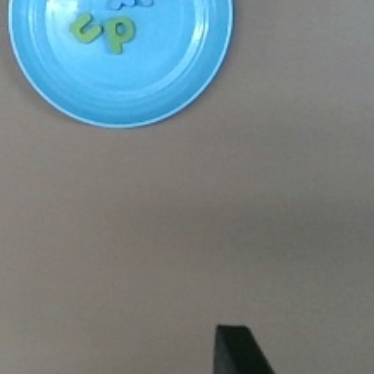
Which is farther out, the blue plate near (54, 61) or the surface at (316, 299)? That's the surface at (316, 299).
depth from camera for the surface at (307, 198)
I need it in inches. Roughly 26 in.
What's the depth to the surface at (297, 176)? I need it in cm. The camera is 66 cm from the surface at (297, 176).
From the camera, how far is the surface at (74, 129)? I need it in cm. I'd estimate 62 cm.
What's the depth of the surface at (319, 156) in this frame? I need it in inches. The surface at (319, 156) sits about 26 in away.
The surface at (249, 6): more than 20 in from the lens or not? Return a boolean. true
